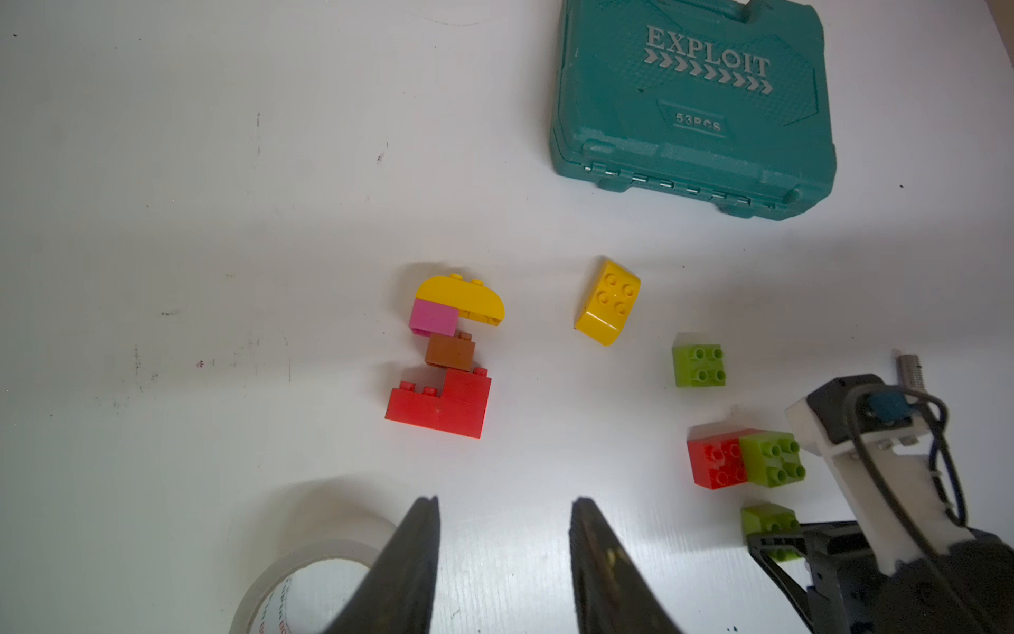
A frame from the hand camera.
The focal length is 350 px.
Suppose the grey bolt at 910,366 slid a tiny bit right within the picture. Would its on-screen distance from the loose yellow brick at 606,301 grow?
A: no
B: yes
B
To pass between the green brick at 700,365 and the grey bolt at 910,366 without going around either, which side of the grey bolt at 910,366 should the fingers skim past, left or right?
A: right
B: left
B
